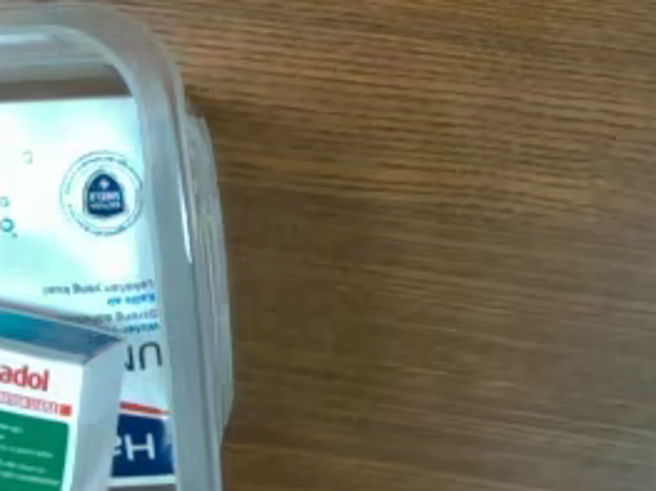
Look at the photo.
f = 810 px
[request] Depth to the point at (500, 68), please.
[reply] That's 248 mm.
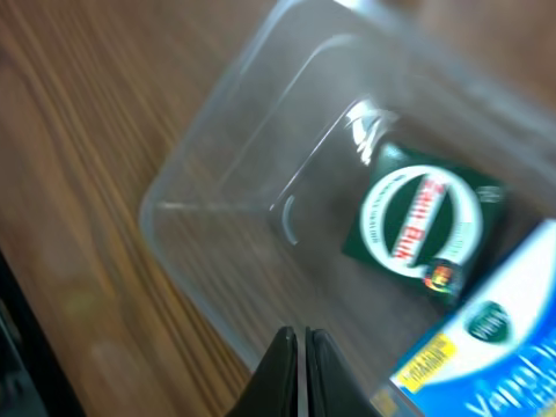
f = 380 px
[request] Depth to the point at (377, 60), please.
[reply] That's 226 mm.
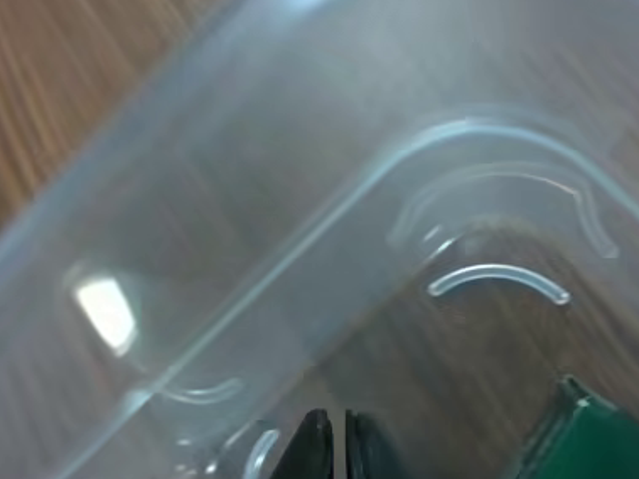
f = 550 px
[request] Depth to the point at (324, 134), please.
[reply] That's 148 mm.
